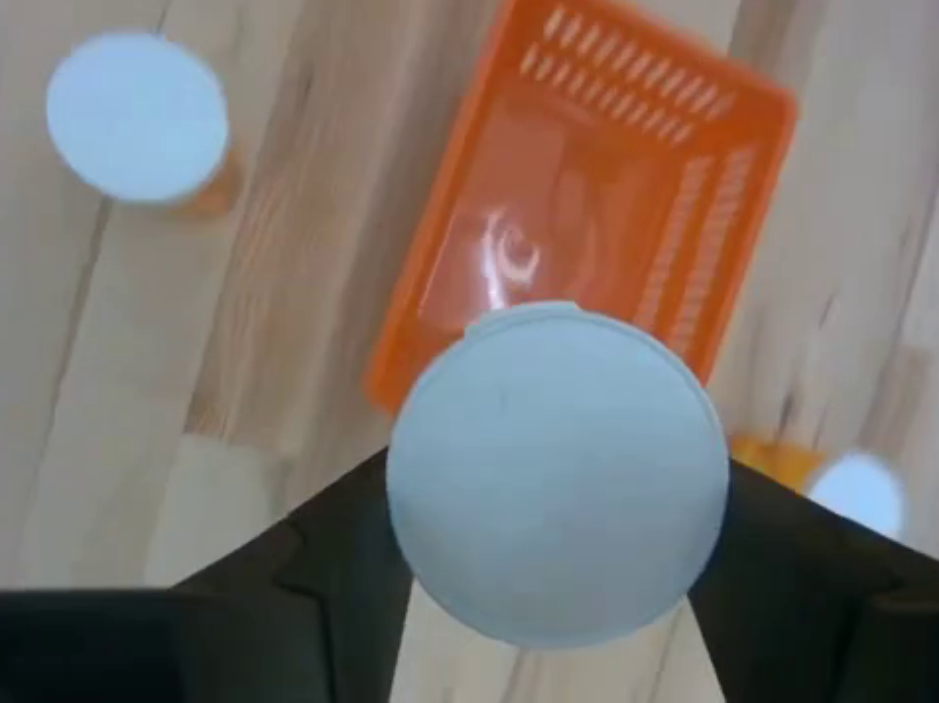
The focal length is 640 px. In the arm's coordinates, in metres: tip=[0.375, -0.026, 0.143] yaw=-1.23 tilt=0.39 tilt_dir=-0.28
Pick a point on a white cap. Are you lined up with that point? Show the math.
White cap: at (562, 455)
Spot straight below the gripper: (541, 460)
Error right in the picture ≈ -0.006 m (as if seen from straight overhead; perspective puts the point's pixel right of the landing spot)
Error up in the picture ≈ 0.006 m
Picture right, in the arm's axes = (cos(yaw), sin(yaw)) = (cos(-1.23), sin(-1.23)) = (0.334, -0.942)
Picture up, in the arm's axes = (-sin(yaw), cos(yaw)) = (0.942, 0.334)
Move = error right × picture right + error up × picture up = -0.006 × (0.334, -0.942) + 0.006 × (0.942, 0.334) = (0.004, 0.008) m
Target = tip + move = (0.375, -0.026) + (0.004, 0.008) = (0.379, -0.018) m
Distance to move = √(0.004² + 0.008²) = 0.009 m
Lined up (within 0.02 m)? 0.009 < 0.02, so yes
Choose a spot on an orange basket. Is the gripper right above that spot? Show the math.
Orange basket: at (609, 174)
Spot straight below the gripper: (541, 460)
Error right in the picture ≈ 0.082 m
Error up in the picture ≈ 0.087 m
Picture right, in the arm's axes = (cos(yaw), sin(yaw)) = (cos(-1.23), sin(-1.23)) = (0.334, -0.942)
Picture up, in the arm's axes = (-sin(yaw), cos(yaw)) = (0.942, 0.334)
Move = error right × picture right + error up × picture up = 0.082 × (0.334, -0.942) + 0.087 × (0.942, 0.334) = (0.109, -0.048) m
Target = tip + move = (0.375, -0.026) + (0.109, -0.048) = (0.484, -0.074) m
Distance to move = √(0.109² + (-0.048)²) = 0.119 m
Lined up (within 0.02 m)? 0.119 ≥ 0.02, so no
